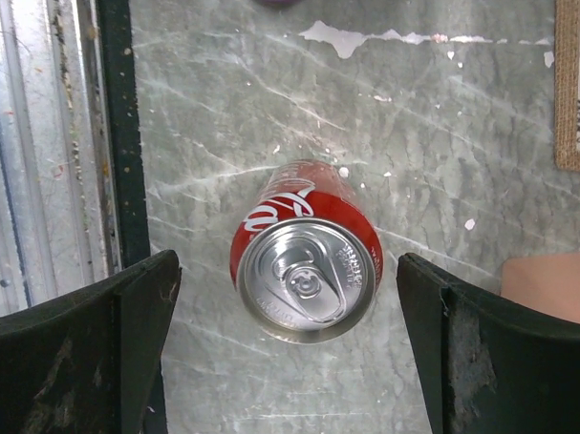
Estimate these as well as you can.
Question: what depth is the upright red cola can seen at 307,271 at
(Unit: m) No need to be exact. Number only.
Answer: 0.14

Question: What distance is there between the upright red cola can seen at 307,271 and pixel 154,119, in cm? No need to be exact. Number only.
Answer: 16

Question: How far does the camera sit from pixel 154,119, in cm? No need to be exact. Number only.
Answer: 24

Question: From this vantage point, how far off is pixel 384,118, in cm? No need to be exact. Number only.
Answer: 24

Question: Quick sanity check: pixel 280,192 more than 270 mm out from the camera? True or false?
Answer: false

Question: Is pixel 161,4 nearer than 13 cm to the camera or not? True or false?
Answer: false

